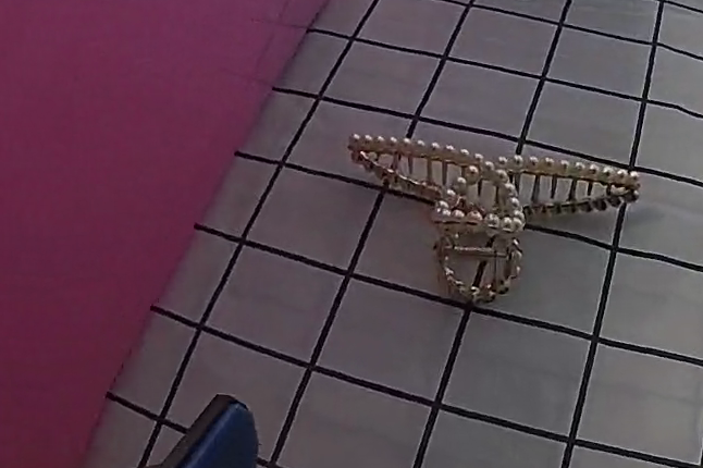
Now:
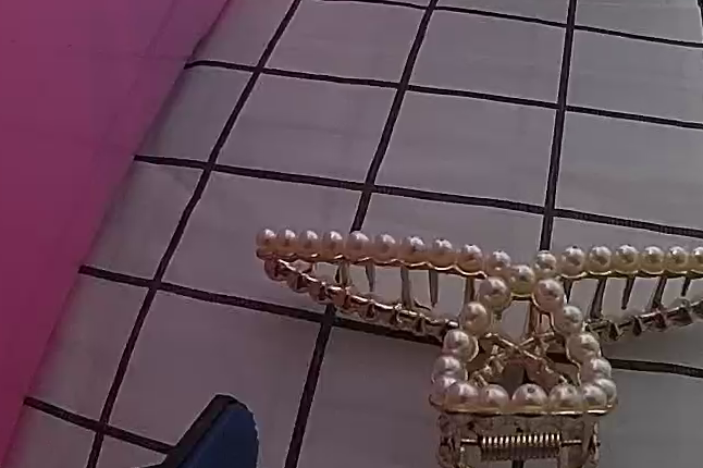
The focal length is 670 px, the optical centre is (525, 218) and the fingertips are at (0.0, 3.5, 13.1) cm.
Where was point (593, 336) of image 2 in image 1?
[524, 204]
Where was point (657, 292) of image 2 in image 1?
[572, 189]
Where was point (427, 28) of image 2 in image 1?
[465, 19]
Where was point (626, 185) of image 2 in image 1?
[572, 129]
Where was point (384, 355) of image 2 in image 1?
[413, 211]
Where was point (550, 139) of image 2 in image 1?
[531, 98]
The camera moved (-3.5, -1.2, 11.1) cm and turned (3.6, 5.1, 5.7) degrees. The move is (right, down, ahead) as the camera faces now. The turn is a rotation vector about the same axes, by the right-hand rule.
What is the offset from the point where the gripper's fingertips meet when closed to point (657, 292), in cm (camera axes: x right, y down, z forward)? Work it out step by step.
Same point in image 1: (572, 189)
Lens distortion: small
Without the rotation = (572, 189) rotated by (-3.6, -5.1, -5.7) degrees = (511, 230)
Disparity in x = 511 - 657 = -146 px
Pixels from centre = 511 - 525 = -14 px
Depth = (focal length * move right - pixels from centre * move ahead) / disparity = (670 * (-3.5) - (-14) * 11.1) / (-146) = (-2345 - (-155.4)) / (-146) = -2189.6 / (-146) = 15.0 cm
Right of the camera = (x - centre x) * depth / focal length = (657 - 525) * 15.0 / 670 = 3.0 cm
Down from the camera = (y - centre y) * depth / focal length = (292 - 218) * 15.0 / 670 = 1.7 cm
From the fingertips = (right, down, depth) - fingertips = (3.0, 1.7, 15.0) - (0.0, 3.5, 13.1) = (3.0, -1.8, 1.9) cm
Between the fingers? no
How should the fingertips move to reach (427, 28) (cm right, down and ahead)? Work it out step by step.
Same point in image 1: (465, 19)
Lens distortion: too large to triangulate
Depth by eye ≈ 20.9 cm
Right of the camera ≈ -3.2 cm
Down from the camera ≈ -6.1 cm
From the fingertips = (right, down, depth) - fingertips = (-3.2, -6.1, 20.9) - (0.0, 3.5, 13.1) = (-3.2, -9.6, 7.8) cm
Between the fingers? no
